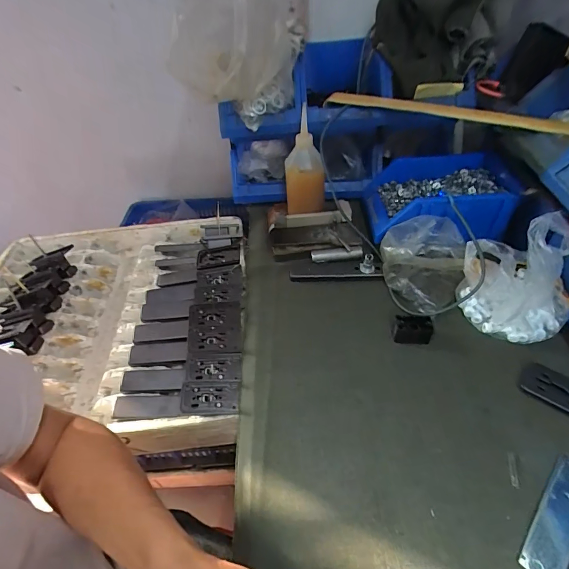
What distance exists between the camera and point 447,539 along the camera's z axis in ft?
1.178

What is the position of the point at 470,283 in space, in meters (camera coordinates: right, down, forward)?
(0.293, -0.001, 0.555)

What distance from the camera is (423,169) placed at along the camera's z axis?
0.707 metres

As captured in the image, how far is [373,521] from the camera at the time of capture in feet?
1.222

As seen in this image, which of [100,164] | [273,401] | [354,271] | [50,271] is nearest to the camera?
[273,401]

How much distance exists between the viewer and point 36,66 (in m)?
0.997

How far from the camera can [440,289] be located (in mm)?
585

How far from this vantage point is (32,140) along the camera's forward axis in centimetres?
122.0

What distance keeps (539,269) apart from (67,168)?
1418mm

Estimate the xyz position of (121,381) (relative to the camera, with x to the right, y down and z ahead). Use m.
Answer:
(-0.263, 0.157, 0.570)

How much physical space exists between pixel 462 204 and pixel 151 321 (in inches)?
22.80

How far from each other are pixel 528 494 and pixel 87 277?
2.672 ft

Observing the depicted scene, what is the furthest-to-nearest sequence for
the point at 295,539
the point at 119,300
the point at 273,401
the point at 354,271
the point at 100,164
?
the point at 100,164 → the point at 119,300 → the point at 354,271 → the point at 273,401 → the point at 295,539

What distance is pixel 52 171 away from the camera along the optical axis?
1.293 metres

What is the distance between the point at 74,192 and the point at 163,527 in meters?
1.375

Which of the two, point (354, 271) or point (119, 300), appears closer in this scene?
point (354, 271)

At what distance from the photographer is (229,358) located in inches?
21.33

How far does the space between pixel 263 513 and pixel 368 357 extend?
24.2cm

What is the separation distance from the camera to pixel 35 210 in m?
1.421

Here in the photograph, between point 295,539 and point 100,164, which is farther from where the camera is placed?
point 100,164

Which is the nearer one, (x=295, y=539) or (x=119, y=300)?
(x=295, y=539)

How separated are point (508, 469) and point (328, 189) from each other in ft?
1.859

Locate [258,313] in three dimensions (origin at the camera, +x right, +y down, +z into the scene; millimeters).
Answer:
(-43, 47, 571)
